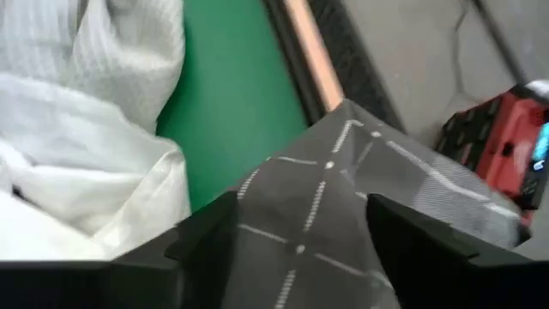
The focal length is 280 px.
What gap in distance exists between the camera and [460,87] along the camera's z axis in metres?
1.274

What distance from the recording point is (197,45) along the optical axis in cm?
29.0

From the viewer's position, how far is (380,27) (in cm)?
129.7

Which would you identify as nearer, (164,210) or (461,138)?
(164,210)

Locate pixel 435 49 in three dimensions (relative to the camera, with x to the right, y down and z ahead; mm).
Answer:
(741, -501, 1304)

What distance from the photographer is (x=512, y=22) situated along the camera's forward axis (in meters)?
1.386

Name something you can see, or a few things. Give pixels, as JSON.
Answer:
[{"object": "cloth", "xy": [299, 215]}]

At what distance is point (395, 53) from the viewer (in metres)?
1.277

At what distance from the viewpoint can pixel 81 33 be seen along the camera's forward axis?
22.5 cm

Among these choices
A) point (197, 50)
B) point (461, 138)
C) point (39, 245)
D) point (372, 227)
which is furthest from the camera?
point (461, 138)

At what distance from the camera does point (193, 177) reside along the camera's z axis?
0.261 metres

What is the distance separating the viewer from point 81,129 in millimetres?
211

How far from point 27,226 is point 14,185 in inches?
1.33

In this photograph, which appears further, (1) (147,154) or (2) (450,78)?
(2) (450,78)

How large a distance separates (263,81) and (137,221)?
7.02 inches

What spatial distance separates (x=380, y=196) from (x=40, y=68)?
0.259 metres

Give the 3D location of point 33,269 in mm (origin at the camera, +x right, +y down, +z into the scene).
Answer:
(-31, 14, 35)

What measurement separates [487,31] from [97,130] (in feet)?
5.711
